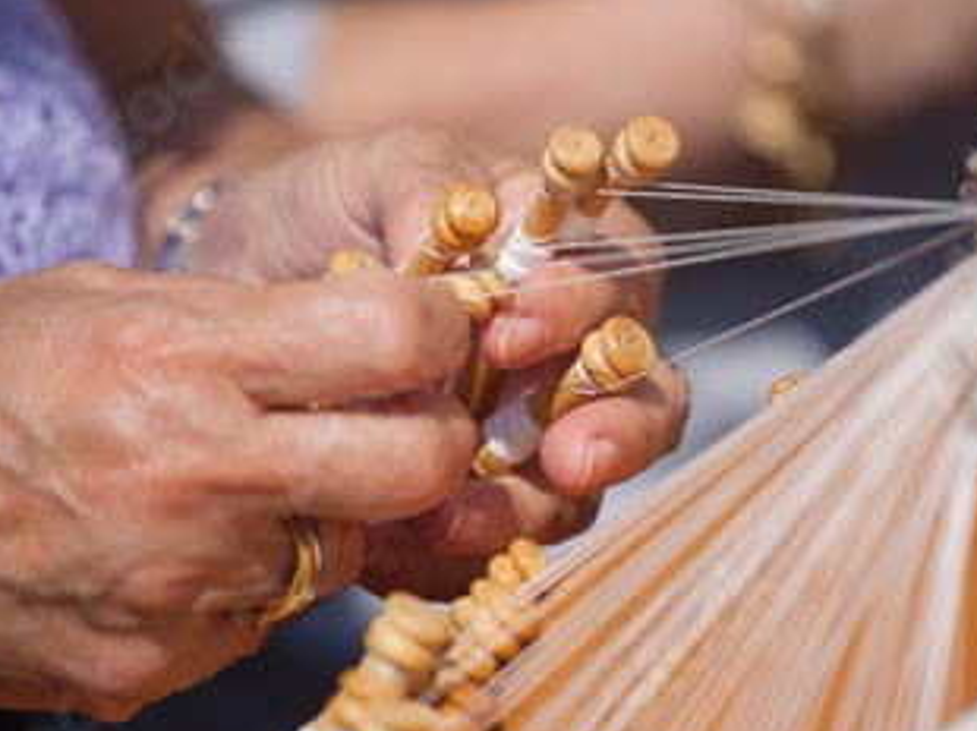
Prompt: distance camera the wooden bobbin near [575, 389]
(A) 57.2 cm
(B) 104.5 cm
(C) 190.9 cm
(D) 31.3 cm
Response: D

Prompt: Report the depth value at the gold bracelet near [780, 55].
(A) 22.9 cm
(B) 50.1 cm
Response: B

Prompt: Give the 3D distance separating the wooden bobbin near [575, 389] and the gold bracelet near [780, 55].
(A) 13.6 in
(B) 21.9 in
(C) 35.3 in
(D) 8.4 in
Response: D

